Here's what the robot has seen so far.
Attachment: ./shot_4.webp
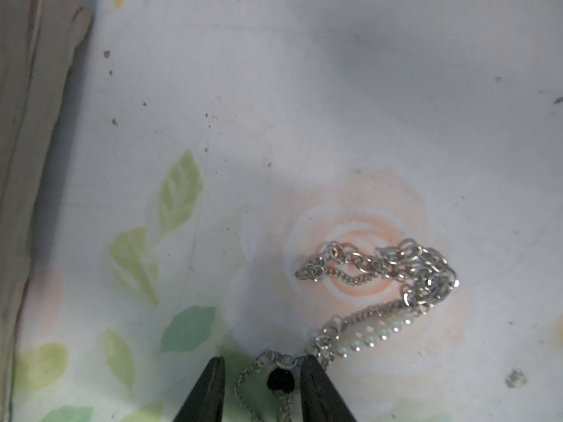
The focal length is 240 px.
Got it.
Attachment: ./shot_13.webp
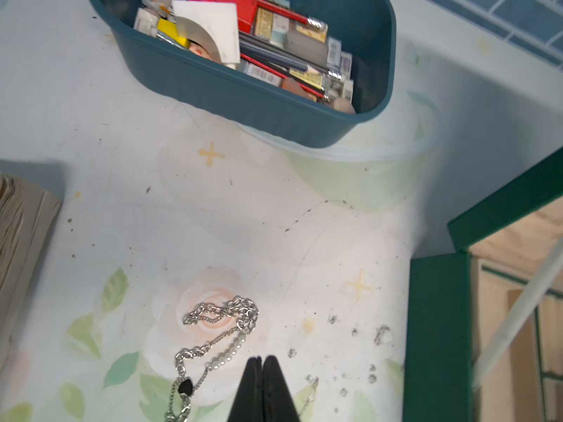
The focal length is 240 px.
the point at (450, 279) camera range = 0.210 m
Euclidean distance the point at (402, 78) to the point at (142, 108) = 0.316 m
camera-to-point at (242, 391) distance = 0.069 m
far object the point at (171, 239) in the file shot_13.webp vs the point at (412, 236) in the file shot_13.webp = the point at (412, 236) in the file shot_13.webp
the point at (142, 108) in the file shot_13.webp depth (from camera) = 0.203 m
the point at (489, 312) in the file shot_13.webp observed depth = 0.204 m
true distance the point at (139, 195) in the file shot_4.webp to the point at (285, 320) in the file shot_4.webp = 0.074 m
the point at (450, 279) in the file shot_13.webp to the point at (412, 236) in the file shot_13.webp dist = 0.063 m
